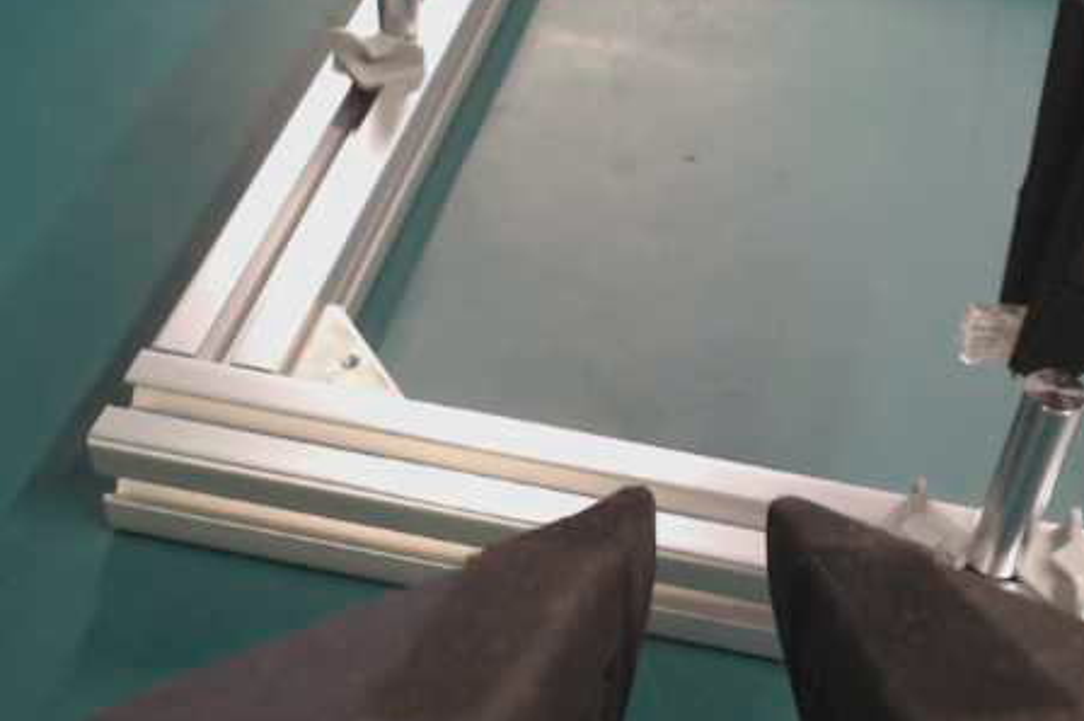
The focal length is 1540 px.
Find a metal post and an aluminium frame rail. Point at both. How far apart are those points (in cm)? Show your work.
Metal post: at (1051, 402), depth ~ 28.6 cm
Aluminium frame rail: at (250, 443), depth ~ 33.4 cm
Gap in the image plane ~ 16.2 cm
Depth gap = 33.4 - 28.6 = 4.8 cm
Straight-line distance = sqrt(gap in the image plane**2 + depth gap**2) = sqrt(16.2**2 + 4.8**2) = 16.9 cm
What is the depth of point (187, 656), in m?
0.328
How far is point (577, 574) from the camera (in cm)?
11.4
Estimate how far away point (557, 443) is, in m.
0.343
